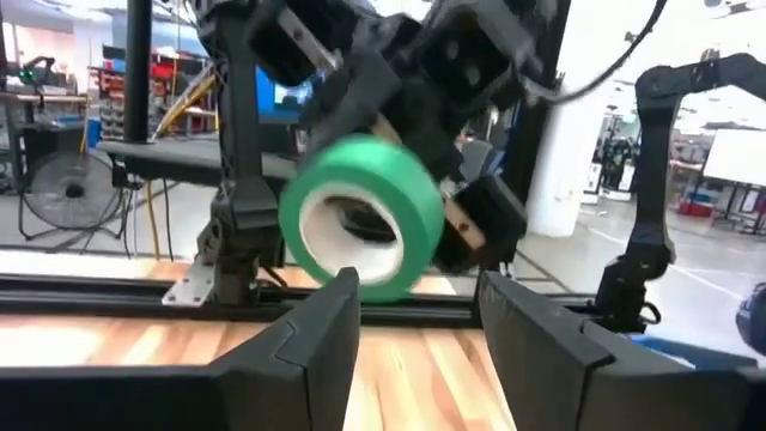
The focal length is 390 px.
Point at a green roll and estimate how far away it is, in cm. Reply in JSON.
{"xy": [368, 171], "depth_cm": 13.5}
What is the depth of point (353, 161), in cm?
13.7
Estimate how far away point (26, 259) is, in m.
0.581
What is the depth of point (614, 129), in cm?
477.8
